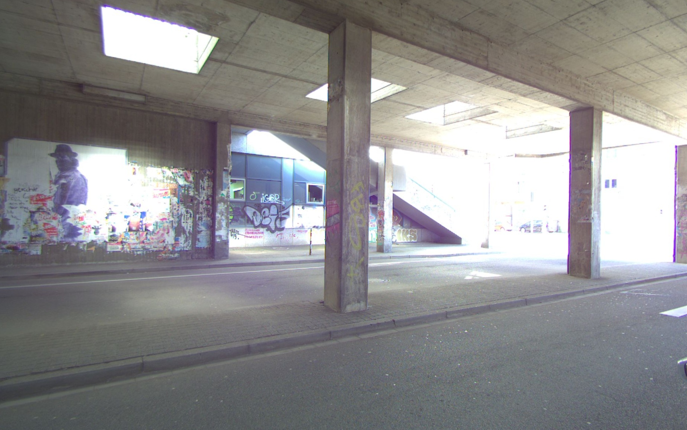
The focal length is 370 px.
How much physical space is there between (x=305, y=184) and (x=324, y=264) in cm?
1271

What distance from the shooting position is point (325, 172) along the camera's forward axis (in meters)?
5.54

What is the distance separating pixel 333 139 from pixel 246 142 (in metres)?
11.9

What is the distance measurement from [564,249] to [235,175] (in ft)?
41.7

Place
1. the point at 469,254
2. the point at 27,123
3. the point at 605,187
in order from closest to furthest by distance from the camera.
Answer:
the point at 27,123 → the point at 469,254 → the point at 605,187

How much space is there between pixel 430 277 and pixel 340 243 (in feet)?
14.2

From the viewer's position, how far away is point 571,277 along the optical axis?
339 inches

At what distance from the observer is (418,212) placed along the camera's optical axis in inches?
792

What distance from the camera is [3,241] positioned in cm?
954

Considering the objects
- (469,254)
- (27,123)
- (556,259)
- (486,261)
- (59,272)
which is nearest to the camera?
(59,272)

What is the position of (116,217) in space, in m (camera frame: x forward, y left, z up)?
(10.88, 6.80, -0.05)

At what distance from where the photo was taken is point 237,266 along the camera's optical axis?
1081 cm

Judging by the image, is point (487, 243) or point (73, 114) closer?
point (73, 114)

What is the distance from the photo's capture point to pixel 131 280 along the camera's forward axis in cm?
814

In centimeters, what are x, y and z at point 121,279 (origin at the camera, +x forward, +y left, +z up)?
(824, 502, -141)

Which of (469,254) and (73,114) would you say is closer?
(73,114)

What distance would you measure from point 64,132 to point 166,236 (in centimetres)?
386

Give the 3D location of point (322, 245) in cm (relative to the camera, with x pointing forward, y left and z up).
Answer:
(554, 32, -44)

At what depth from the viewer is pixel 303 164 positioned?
1791 centimetres

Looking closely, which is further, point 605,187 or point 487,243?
point 605,187

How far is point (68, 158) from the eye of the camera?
1025 cm

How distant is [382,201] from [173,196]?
8315mm

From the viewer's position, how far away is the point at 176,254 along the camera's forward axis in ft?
38.6
